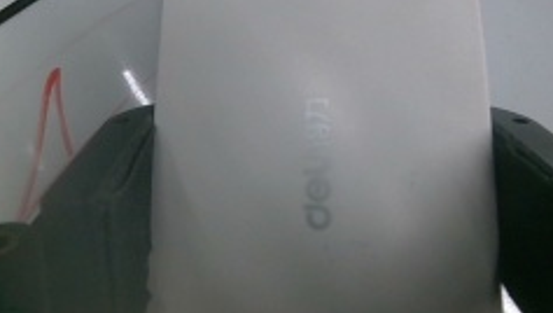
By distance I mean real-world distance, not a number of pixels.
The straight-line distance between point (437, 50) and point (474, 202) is 0.027 m.
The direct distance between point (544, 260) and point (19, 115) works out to 0.113 m.
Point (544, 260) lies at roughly 0.076 m from the camera.
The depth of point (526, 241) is 0.080 m.
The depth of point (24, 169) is 0.119 m.
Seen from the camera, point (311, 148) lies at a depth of 0.087 m.
